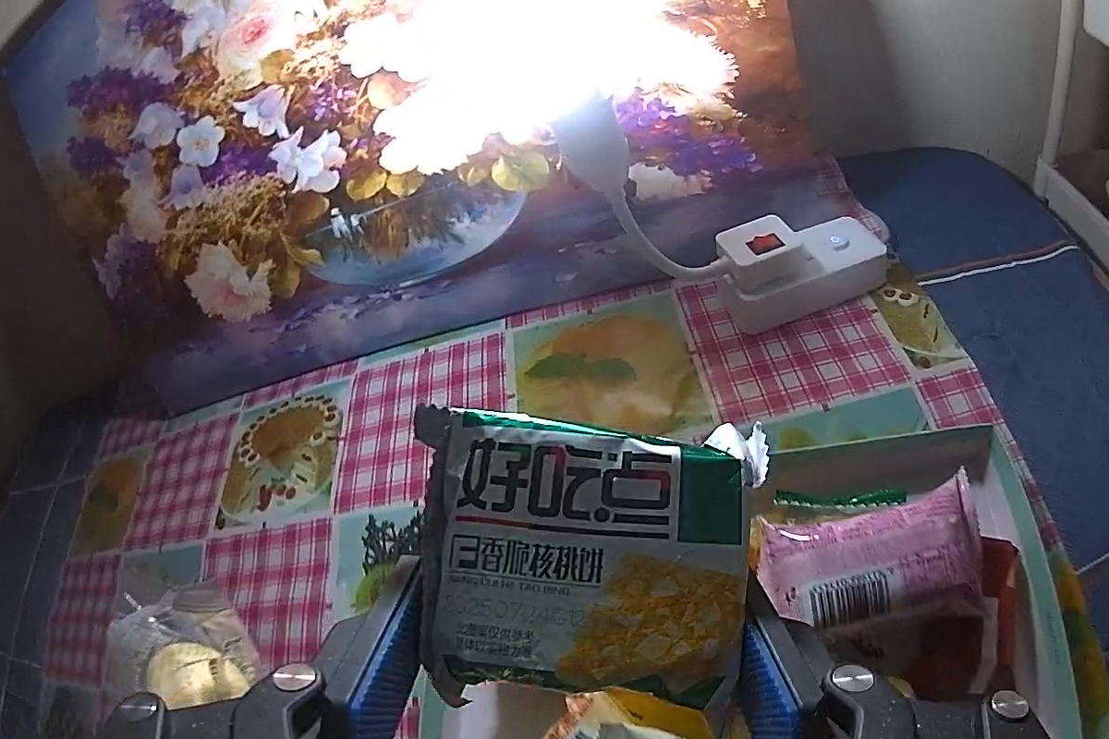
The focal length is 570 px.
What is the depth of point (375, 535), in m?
0.33
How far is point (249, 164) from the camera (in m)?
0.33
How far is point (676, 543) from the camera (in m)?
0.10
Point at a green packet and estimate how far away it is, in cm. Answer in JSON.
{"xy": [584, 559], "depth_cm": 10.0}
